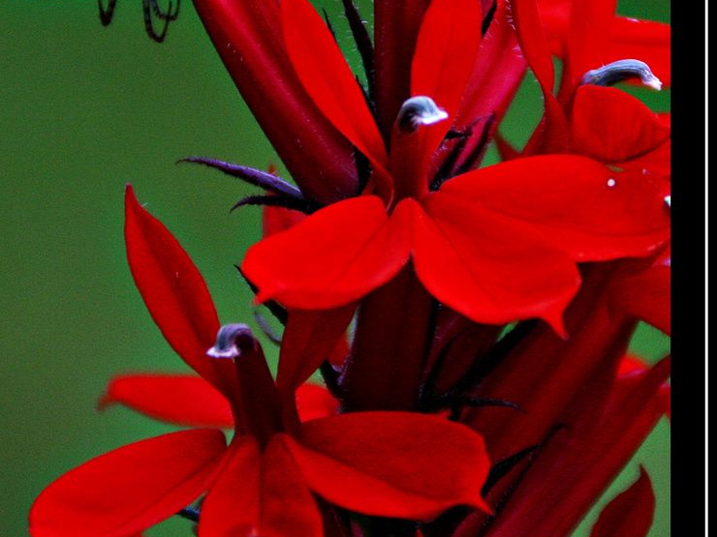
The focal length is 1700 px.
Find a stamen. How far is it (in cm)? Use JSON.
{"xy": [622, 74], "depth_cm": 13.1}
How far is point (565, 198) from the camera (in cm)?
11.9
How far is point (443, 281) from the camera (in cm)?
11.4
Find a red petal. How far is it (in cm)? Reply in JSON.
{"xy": [572, 203], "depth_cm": 11.9}
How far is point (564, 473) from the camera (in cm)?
13.6
